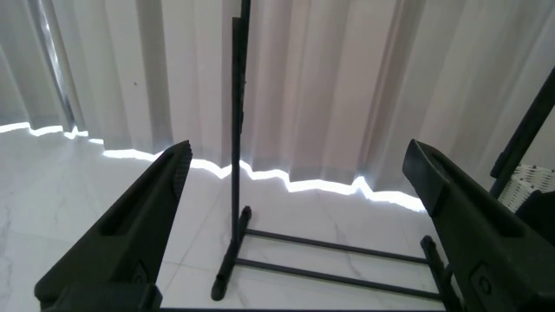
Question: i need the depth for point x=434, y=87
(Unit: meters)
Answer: 1.124 metres

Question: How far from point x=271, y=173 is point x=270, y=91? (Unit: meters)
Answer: 0.413 metres

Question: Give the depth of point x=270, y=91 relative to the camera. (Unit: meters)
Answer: 1.263 metres

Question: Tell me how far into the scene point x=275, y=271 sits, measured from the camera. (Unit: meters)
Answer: 0.945 metres

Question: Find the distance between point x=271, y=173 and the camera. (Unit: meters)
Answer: 1.432 metres

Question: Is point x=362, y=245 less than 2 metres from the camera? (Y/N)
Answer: Y

